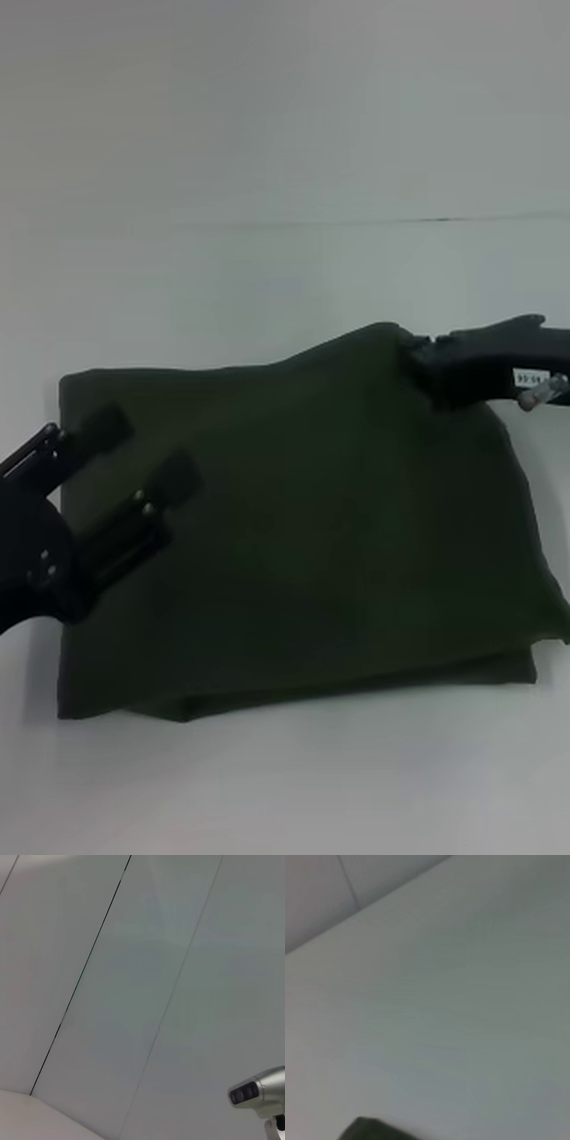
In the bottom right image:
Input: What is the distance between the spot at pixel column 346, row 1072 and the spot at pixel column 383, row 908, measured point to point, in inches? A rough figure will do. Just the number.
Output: 19
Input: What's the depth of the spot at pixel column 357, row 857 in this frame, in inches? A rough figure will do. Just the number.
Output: 35
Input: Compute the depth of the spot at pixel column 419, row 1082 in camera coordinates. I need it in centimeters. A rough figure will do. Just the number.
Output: 39
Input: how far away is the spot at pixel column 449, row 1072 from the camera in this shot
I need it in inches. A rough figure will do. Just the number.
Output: 15
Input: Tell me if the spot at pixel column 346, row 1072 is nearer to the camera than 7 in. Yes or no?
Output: no
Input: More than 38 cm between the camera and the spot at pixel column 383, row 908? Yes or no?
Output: yes
